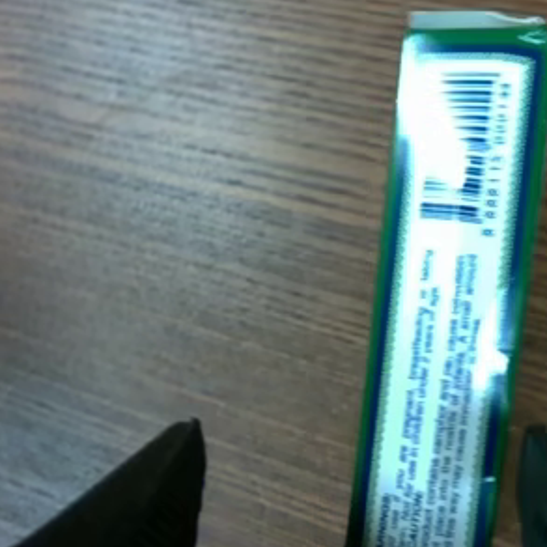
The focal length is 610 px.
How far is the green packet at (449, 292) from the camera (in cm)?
8.9
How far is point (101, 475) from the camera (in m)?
0.14
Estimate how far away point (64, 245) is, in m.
0.15
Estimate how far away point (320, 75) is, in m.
0.14
